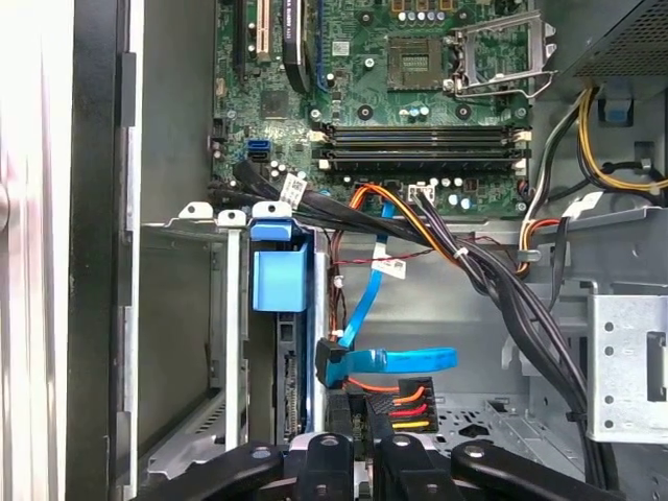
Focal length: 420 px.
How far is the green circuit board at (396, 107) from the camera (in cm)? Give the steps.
Real size ~ 24.4 cm
Opposite edges: (214, 105), (529, 109)
Size in the image = sqrt((529 - 214)**2 + (109 - 105)**2) = 315 px
Depth = focal length * real size / size in the image = 420 * 24.4 / 315 = 32.5 cm
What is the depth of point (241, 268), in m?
0.190
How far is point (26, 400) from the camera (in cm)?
35.3
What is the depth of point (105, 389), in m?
0.167
